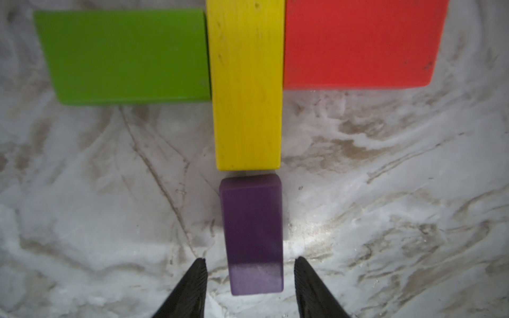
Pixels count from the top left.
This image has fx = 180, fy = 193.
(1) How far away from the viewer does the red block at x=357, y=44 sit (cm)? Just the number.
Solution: 7
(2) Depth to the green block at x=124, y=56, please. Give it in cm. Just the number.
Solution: 7
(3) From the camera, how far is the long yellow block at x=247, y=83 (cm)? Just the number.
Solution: 7
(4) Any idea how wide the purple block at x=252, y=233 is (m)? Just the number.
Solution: 0.03
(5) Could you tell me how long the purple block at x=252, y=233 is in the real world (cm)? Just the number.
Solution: 6
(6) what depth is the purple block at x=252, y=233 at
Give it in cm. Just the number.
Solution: 9
